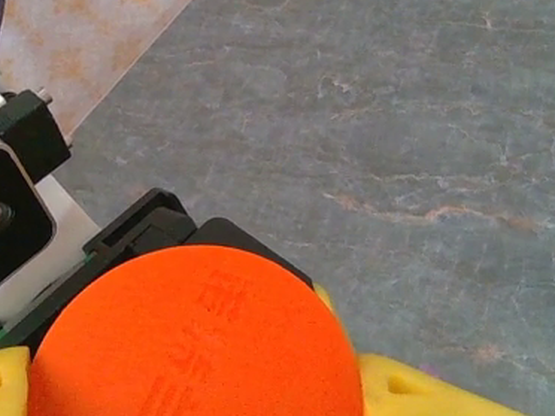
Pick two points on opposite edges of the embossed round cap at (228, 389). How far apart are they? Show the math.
Actual span: about 4.4 cm
Endpoints: (30, 389), (360, 389)
Span in the image = 360 - 30 = 330 px
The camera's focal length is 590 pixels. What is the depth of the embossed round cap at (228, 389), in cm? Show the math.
Depth = focal length * actual span / span in the image = 590 * 4.4 / 330 = 7.9 cm
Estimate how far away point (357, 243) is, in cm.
48.4
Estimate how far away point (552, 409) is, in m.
0.361
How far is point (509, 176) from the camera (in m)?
0.446
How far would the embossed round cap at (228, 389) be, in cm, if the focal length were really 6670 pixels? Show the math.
Depth = focal length * actual span / span in the image = 6670 * 4.4 / 330 = 88.9 cm
